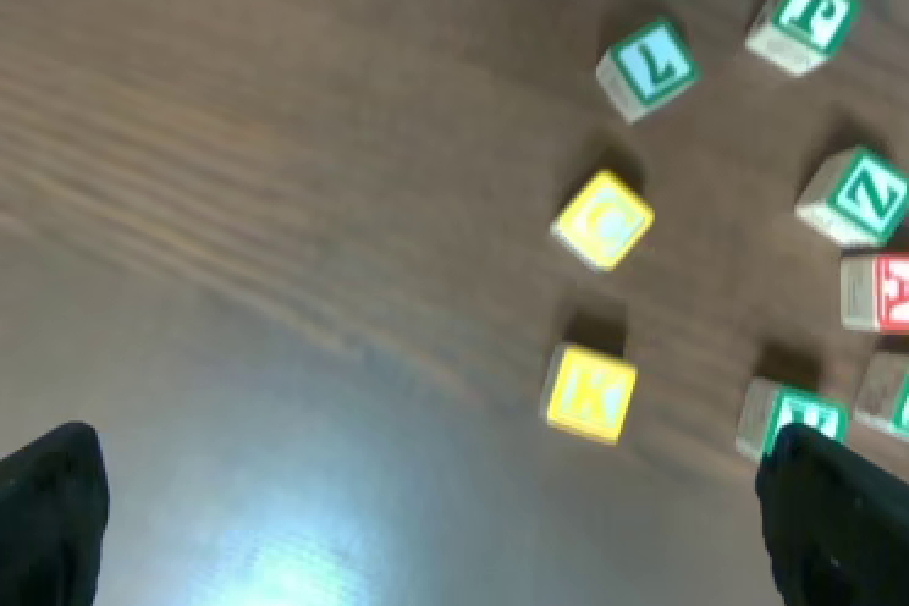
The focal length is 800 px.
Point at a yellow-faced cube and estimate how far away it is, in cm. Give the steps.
Pixel: (602, 223)
Edges: (575, 253), (631, 192)
Span in pixels = √((631 − 575)² + (253 − 192)²) = 83 px
True span ≈ 3.4 cm
Depth = focal length × true span / span in pixels = 800 × 3.4 / 83 = 32.8 cm
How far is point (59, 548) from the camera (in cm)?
8.3
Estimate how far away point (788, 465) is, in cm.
9.0
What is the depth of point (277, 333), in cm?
35.5
